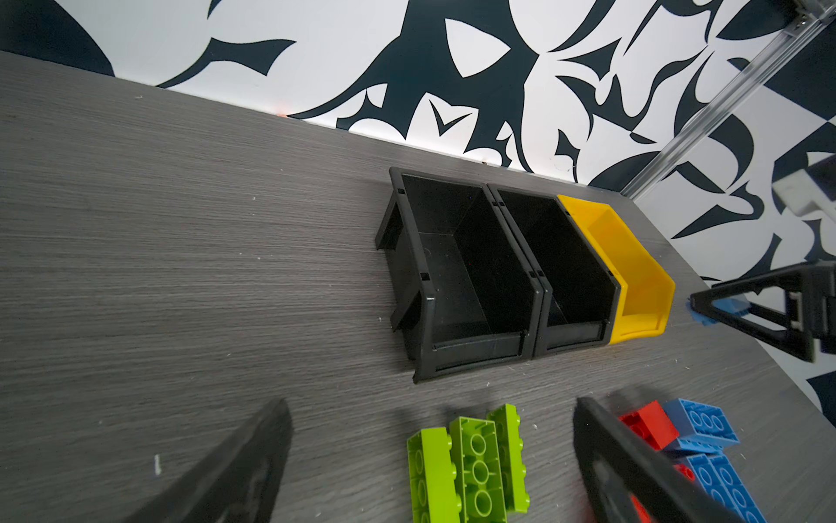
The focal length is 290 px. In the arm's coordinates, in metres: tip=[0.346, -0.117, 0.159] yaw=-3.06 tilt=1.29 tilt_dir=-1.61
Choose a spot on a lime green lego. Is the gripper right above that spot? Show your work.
Lime green lego: pixel (471, 433)
Going straight down, the gripper lands at: (343, 494)
Gap right in the picture ~ 0.093 m
Gap up in the picture ~ 0.040 m
Picture right, in the arm's axes = (cos(yaw), sin(yaw)) = (cos(-3.06), sin(-3.06)) = (-0.997, -0.082)
Picture up, in the arm's axes = (-sin(yaw), cos(yaw)) = (0.082, -0.997)
Move = gap right * picture right + gap up * picture up = 0.093 * (-0.997, -0.082) + 0.040 * (0.082, -0.997) = (-0.089, -0.048) m
Target = tip + move = (0.346, -0.117) + (-0.089, -0.048) = (0.257, -0.165) m
Length of the move = sqrt((-0.089)**2 + (-0.048)**2) = 0.101 m
Lined up (within 0.02 m)? 0.101 >= 0.02, so no
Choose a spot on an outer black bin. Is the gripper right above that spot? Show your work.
Outer black bin: pixel (468, 291)
Going straight down, the gripper lands at: (343, 494)
Gap right in the picture ~ 0.108 m
Gap up in the picture ~ 0.180 m
Picture right, in the arm's axes = (cos(yaw), sin(yaw)) = (cos(-3.06), sin(-3.06)) = (-0.997, -0.082)
Picture up, in the arm's axes = (-sin(yaw), cos(yaw)) = (0.082, -0.997)
Move = gap right * picture right + gap up * picture up = 0.108 * (-0.997, -0.082) + 0.180 * (0.082, -0.997) = (-0.093, -0.188) m
Target = tip + move = (0.346, -0.117) + (-0.093, -0.188) = (0.253, -0.305) m
Length of the move = sqrt((-0.093)**2 + (-0.188)**2) = 0.210 m
Lined up (within 0.02 m)? 0.210 >= 0.02, so no
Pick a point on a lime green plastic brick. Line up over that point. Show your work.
Lime green plastic brick: pixel (436, 502)
Going straight down, the gripper lands at: (343, 494)
Gap right in the picture ~ 0.052 m
Gap up in the picture ~ -0.005 m
Picture right, in the arm's axes = (cos(yaw), sin(yaw)) = (cos(-3.06), sin(-3.06)) = (-0.997, -0.082)
Picture up, in the arm's axes = (-sin(yaw), cos(yaw)) = (0.082, -0.997)
Move = gap right * picture right + gap up * picture up = 0.052 * (-0.997, -0.082) + (-0.005) * (0.082, -0.997) = (-0.052, 0.001) m
Target = tip + move = (0.346, -0.117) + (-0.052, 0.001) = (0.294, -0.116) m
Length of the move = sqrt((-0.052)**2 + 0.001**2) = 0.052 m
Lined up already (within 0.02 m)? 0.052 >= 0.02, so no
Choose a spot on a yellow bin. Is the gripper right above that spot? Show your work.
Yellow bin: pixel (645, 298)
Going straight down, the gripper lands at: (343, 494)
Gap right in the picture ~ 0.357 m
Gap up in the picture ~ 0.207 m
Picture right, in the arm's axes = (cos(yaw), sin(yaw)) = (cos(-3.06), sin(-3.06)) = (-0.997, -0.082)
Picture up, in the arm's axes = (-sin(yaw), cos(yaw)) = (0.082, -0.997)
Move = gap right * picture right + gap up * picture up = 0.357 * (-0.997, -0.082) + 0.207 * (0.082, -0.997) = (-0.339, -0.236) m
Target = tip + move = (0.346, -0.117) + (-0.339, -0.236) = (0.007, -0.353) m
Length of the move = sqrt((-0.339)**2 + (-0.236)**2) = 0.413 m
Lined up (within 0.02 m)? 0.413 >= 0.02, so no
